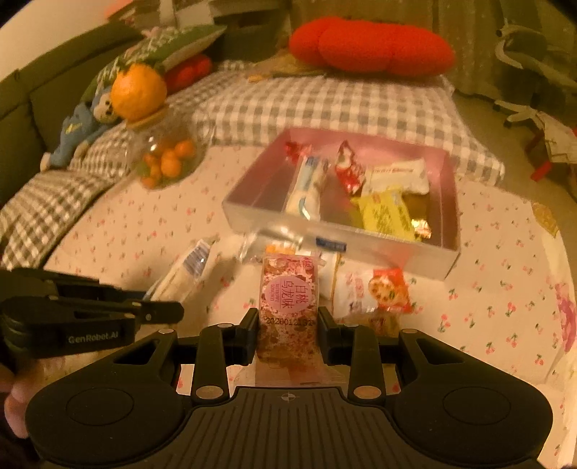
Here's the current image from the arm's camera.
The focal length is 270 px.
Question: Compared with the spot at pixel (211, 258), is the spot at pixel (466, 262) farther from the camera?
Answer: No

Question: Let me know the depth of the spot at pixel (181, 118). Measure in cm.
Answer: 42.0

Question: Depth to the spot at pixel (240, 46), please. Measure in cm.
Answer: 70.5

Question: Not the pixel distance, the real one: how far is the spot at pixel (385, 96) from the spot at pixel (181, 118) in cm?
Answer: 36.5

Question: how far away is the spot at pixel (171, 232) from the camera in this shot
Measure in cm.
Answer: 35.1

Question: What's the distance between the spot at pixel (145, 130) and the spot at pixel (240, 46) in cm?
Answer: 59.1

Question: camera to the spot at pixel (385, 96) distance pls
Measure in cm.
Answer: 39.2

